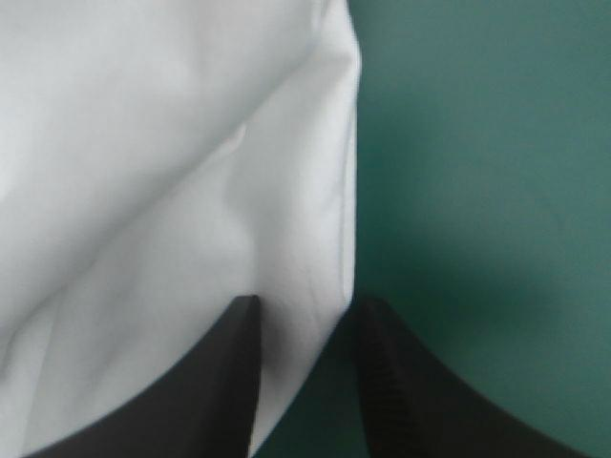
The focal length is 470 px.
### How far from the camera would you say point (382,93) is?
11.0 centimetres

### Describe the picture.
A blurry close-up shows white fabric with creases on a dark green surface, with two dark gripper fingers at the bottom.

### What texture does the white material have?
Soft folds and creases

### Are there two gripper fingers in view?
Yes, two dark ones

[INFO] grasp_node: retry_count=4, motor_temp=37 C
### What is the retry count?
The retry count is 4.

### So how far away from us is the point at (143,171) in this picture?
11.0 centimetres

